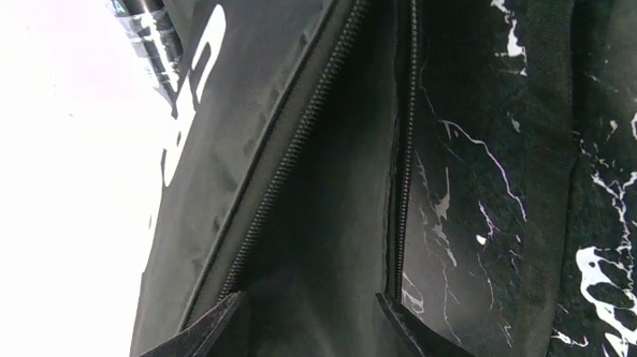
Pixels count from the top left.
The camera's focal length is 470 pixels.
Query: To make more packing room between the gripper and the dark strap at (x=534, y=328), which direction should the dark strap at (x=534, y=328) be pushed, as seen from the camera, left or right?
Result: right
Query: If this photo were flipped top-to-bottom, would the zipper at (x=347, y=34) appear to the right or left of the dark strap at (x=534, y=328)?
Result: left
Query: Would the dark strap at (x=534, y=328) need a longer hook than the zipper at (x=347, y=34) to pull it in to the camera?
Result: yes
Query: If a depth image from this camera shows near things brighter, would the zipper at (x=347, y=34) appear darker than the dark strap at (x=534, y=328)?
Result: no
